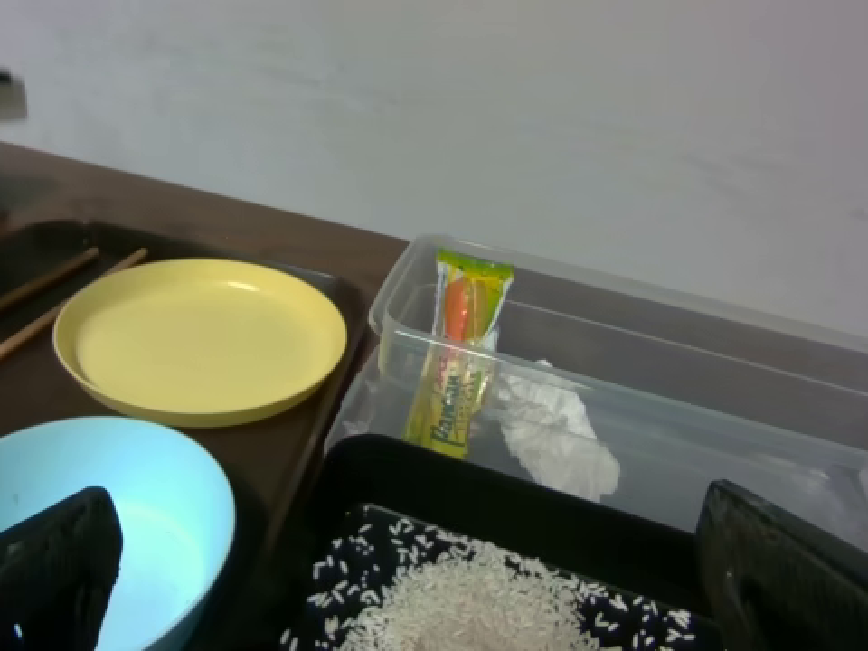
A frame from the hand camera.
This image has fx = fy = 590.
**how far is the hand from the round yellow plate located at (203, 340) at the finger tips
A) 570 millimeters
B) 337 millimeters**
B) 337 millimeters

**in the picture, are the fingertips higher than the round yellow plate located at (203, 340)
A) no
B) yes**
A) no

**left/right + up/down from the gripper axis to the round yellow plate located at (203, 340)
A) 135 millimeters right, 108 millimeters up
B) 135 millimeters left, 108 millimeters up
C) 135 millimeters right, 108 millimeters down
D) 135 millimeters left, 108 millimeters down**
D) 135 millimeters left, 108 millimeters down

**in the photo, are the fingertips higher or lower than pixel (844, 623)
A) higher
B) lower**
A) higher

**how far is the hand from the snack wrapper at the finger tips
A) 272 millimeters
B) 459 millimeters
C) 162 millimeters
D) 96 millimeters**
A) 272 millimeters

